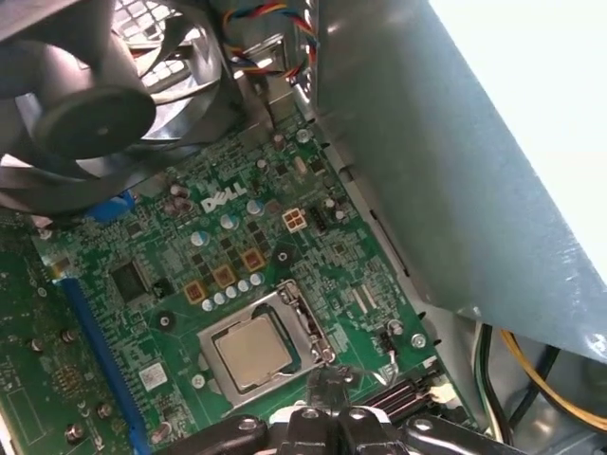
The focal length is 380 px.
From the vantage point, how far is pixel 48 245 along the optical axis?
213 millimetres

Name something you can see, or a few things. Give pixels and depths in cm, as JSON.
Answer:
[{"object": "socket", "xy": [270, 342], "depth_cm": 20.1}, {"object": "cpu", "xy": [251, 350], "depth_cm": 20.1}, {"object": "fan", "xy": [86, 105], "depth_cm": 10.6}]

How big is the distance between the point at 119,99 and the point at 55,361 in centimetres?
12.9

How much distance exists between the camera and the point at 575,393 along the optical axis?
0.695 ft

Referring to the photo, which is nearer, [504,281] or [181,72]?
[504,281]

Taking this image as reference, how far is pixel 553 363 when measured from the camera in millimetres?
209

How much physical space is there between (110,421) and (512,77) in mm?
214

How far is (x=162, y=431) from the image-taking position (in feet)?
0.649

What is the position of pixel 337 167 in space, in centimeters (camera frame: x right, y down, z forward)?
(2.1, -3.9, 22.4)

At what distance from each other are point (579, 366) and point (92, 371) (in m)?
0.267

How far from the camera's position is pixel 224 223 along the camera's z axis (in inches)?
8.11

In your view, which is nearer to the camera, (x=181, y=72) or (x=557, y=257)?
(x=557, y=257)

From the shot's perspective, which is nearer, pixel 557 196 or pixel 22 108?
pixel 557 196

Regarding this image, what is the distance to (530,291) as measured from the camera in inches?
3.76

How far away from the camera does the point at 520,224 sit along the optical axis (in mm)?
85

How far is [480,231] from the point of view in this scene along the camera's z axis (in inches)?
4.16

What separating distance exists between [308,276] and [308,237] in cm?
2.2

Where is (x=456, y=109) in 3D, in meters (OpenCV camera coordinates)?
(0.036, -0.028, 0.086)
